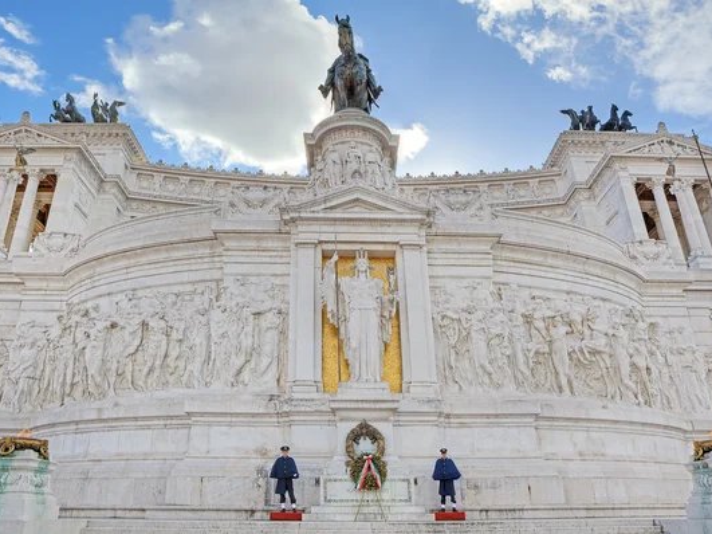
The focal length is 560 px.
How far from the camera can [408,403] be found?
13.3 m

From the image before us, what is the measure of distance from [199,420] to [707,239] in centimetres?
5103

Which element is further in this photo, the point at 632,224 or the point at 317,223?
the point at 632,224

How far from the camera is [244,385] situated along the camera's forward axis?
1416 centimetres

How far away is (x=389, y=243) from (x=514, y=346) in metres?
4.41

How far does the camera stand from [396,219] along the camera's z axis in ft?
51.6

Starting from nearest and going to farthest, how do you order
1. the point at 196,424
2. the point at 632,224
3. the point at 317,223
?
the point at 196,424 → the point at 317,223 → the point at 632,224

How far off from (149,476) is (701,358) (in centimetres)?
1771

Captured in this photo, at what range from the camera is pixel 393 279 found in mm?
15348

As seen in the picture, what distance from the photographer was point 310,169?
86.6ft

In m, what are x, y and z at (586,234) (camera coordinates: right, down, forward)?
(7.73, -1.10, 18.89)

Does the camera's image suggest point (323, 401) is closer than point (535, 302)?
Yes

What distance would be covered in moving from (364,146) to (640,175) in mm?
37480

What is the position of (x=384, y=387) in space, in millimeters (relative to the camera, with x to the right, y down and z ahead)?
(659, 2812, 13190)

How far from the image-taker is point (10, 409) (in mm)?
16276

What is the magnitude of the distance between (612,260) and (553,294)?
9.55 feet

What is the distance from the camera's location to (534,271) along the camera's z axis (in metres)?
17.3

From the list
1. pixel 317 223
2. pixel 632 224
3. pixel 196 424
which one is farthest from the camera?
pixel 632 224

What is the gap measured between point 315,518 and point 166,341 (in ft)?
22.3

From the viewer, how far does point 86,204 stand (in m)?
48.9

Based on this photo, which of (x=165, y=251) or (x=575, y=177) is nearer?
(x=165, y=251)

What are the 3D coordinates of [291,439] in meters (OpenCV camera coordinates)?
(-1.50, 4.01, 13.08)

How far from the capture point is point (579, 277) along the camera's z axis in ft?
58.4
